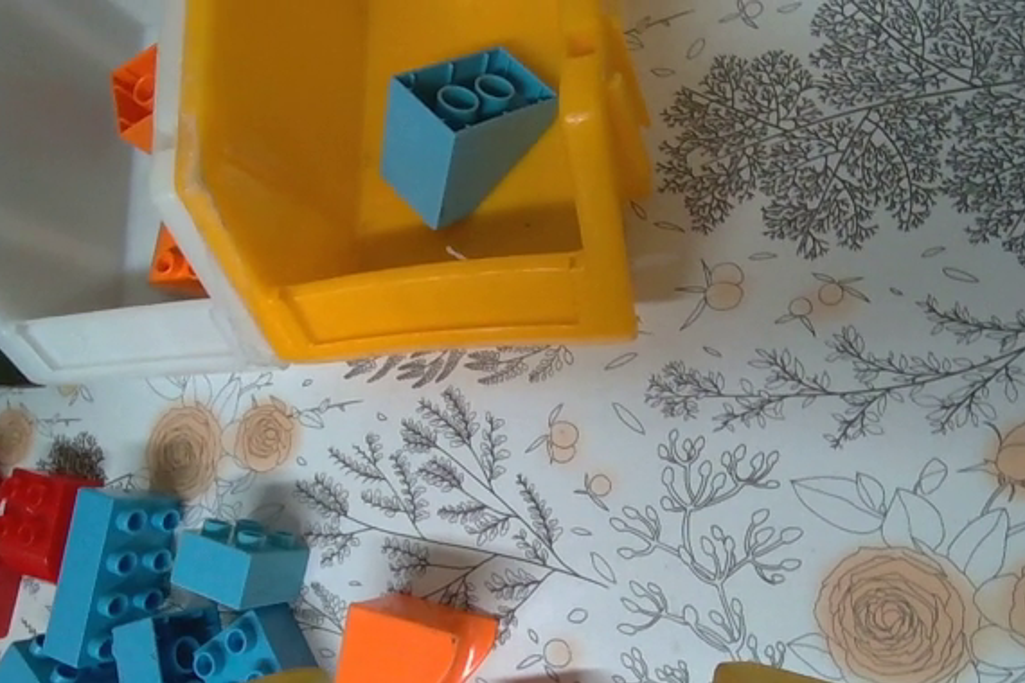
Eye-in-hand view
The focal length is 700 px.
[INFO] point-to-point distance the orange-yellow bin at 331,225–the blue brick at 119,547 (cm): 14
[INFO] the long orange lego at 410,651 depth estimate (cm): 21
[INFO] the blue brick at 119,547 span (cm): 6
